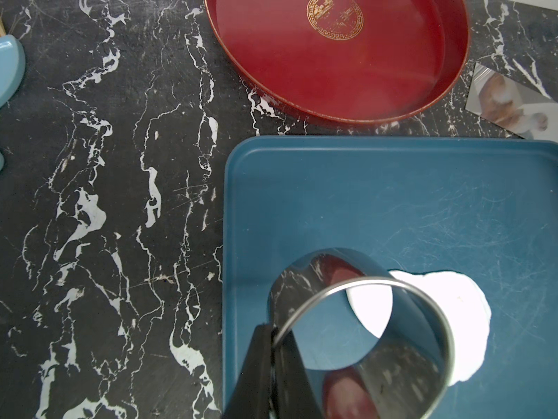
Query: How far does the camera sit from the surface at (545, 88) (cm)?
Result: That's 29.3 cm.
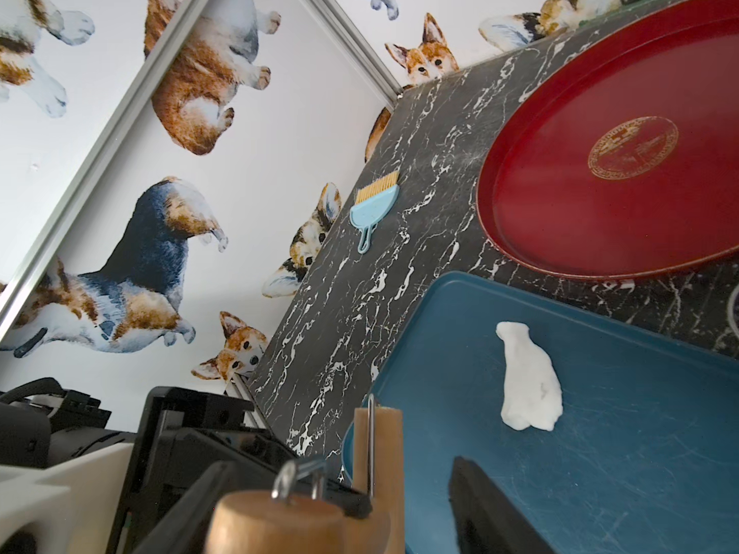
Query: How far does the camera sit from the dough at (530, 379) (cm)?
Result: That's 31.6 cm.
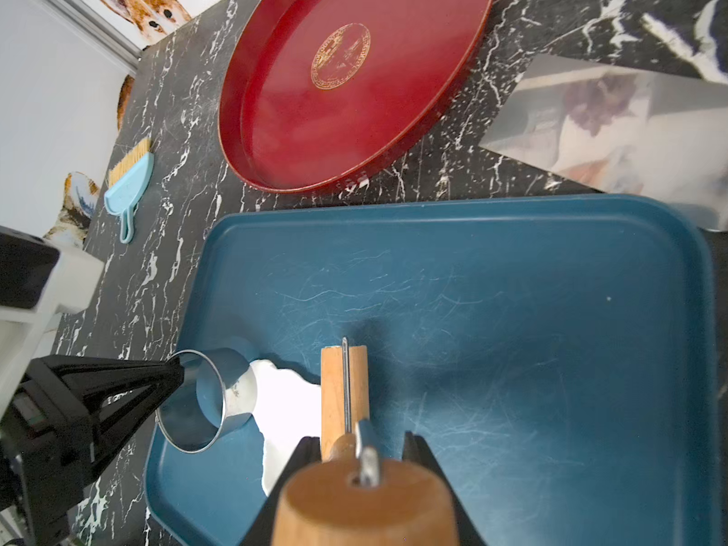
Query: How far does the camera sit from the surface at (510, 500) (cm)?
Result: That's 15.7 cm.
